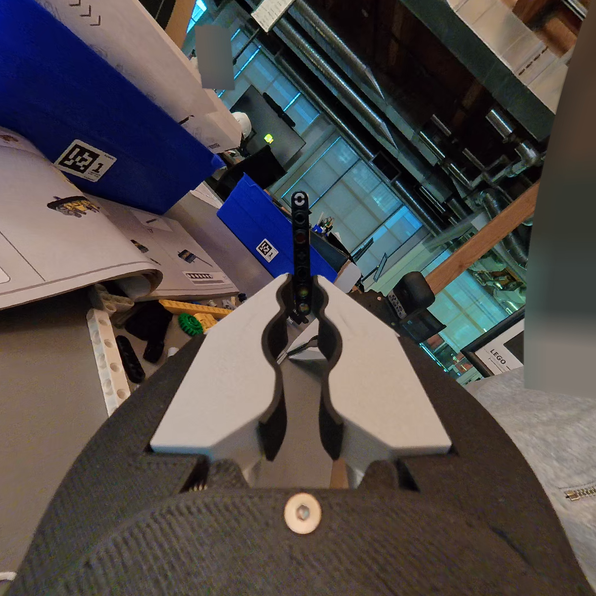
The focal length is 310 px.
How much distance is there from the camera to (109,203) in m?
0.30

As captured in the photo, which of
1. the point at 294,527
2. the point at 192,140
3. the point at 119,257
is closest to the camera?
the point at 294,527

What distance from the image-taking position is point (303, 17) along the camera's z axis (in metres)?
4.52

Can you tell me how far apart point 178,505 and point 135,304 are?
190 mm

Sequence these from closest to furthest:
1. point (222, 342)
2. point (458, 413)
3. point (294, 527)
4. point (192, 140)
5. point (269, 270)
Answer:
1. point (294, 527)
2. point (458, 413)
3. point (222, 342)
4. point (192, 140)
5. point (269, 270)

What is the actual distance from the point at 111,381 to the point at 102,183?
216mm

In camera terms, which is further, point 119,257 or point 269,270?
point 269,270

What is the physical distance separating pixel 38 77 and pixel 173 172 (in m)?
0.15

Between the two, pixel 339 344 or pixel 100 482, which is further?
pixel 339 344

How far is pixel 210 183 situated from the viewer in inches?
100.58

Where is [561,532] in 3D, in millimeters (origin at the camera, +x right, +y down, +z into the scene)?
(45, 40, 50)

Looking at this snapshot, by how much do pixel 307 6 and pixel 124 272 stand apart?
221.25 inches

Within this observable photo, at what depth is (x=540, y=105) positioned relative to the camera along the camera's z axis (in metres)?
2.19

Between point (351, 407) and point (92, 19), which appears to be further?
point (92, 19)

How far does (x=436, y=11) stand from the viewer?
234.2 cm

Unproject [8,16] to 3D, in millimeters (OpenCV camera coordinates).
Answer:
(-141, -137, 158)

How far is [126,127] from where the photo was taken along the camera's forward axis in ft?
0.82

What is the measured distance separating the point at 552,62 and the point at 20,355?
323.7 centimetres

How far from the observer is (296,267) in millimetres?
138

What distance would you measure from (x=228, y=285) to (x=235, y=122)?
18.5 centimetres

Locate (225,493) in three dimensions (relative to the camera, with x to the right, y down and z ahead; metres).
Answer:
(-0.013, 0.034, 0.052)

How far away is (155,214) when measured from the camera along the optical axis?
0.37 meters

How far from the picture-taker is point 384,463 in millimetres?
59
